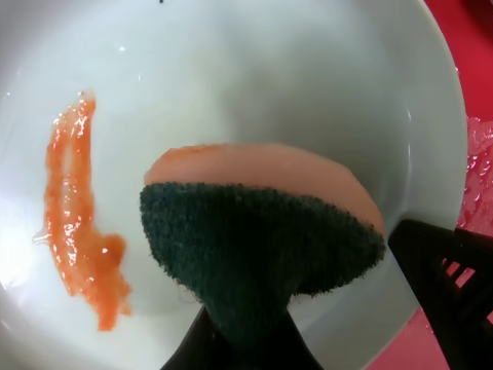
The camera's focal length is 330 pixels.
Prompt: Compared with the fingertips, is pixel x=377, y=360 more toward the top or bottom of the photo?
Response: bottom

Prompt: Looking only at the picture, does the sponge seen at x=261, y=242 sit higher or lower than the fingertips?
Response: higher

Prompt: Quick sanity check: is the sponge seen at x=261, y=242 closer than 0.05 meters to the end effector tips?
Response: yes

